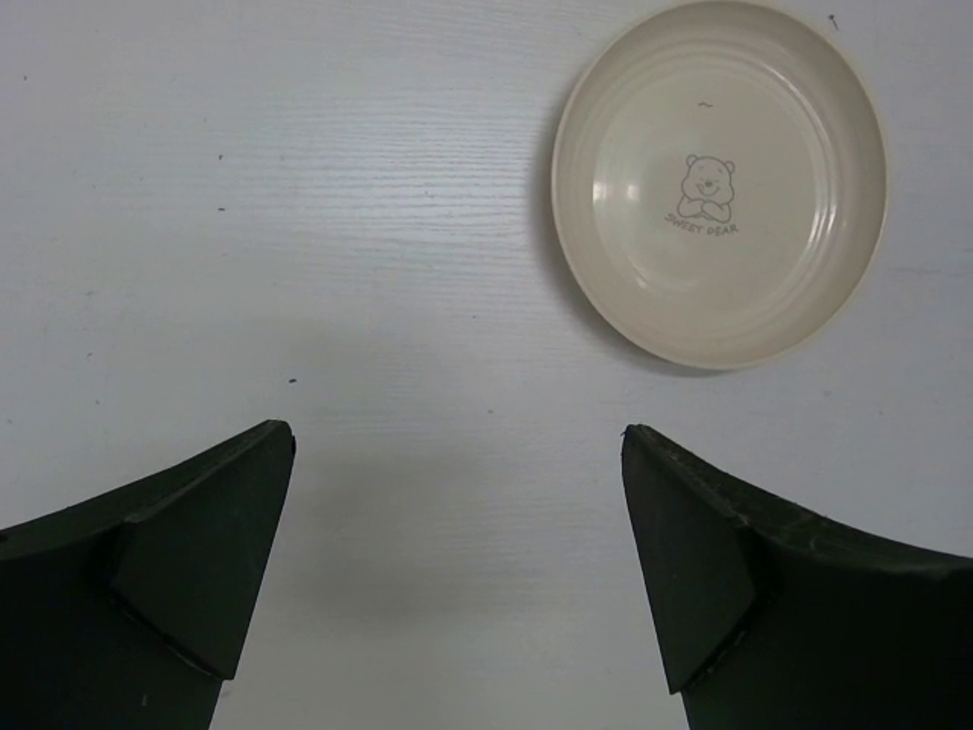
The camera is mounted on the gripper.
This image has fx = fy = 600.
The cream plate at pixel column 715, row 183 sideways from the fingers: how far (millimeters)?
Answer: 143 mm to the right
